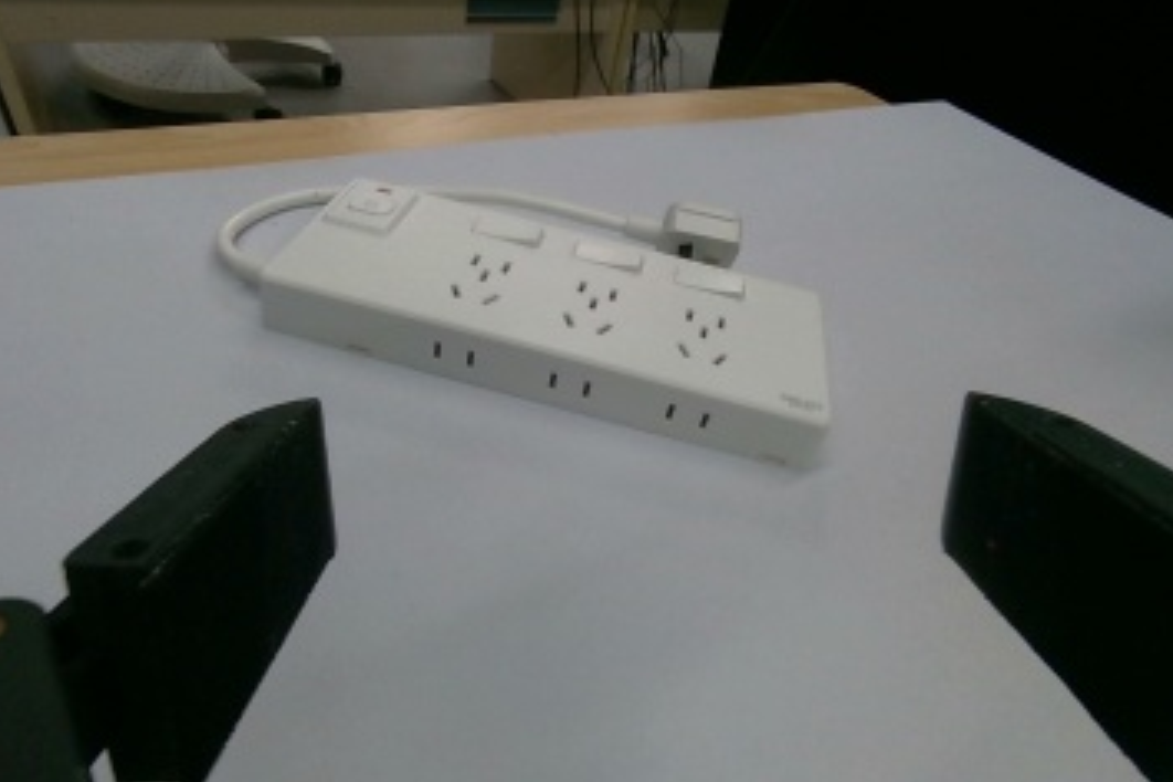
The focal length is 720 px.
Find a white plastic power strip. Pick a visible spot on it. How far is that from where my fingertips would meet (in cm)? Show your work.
Where the fingertips would meet: pixel (622, 435), depth ≈ 11.4 cm
White plastic power strip: pixel (624, 333), depth ≈ 26.9 cm
Ahead = object depth − fingertip depth = 26.9 − 11.4 = 15.5 cm
Right of the fingertips ≈ 1.4 cm
Down from the fingertips ≈ -2.8 cm
Total distance = √(ahead² + right² + down²) = √(15.5² + 1.4² + (-2.8)²) = 15.8 cm
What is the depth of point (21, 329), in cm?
25.9
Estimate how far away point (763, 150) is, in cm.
48.1
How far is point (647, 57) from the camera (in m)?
1.75
